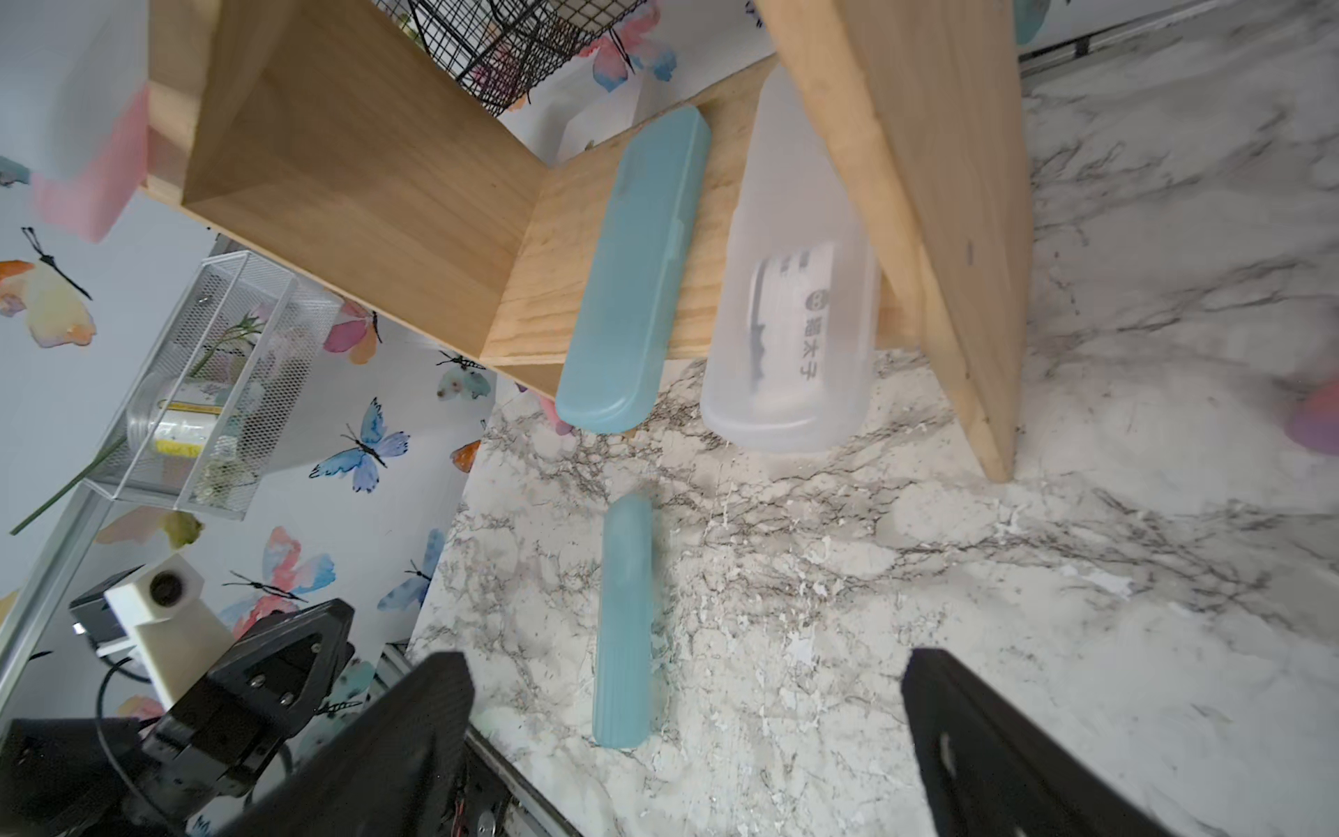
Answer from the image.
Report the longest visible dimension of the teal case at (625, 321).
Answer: 22.5 cm.
